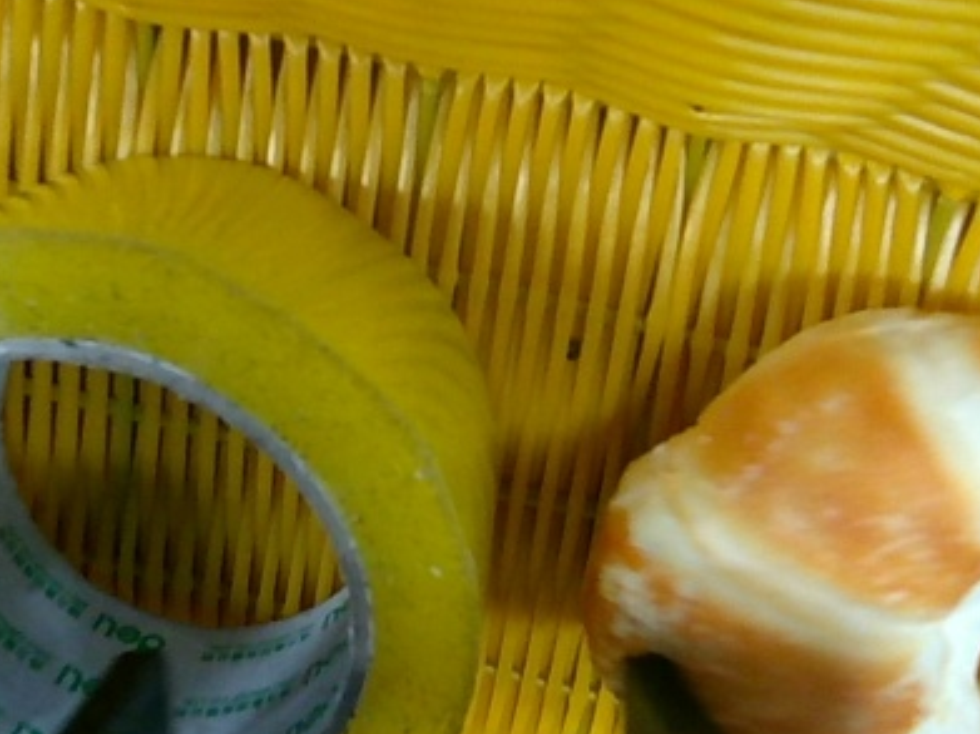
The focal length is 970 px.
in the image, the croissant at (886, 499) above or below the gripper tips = above
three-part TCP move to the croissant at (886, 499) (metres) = 0.066 to the right / 0.041 up / 0.033 back
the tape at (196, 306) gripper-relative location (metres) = 0.023 to the left / 0.067 up / 0.037 back
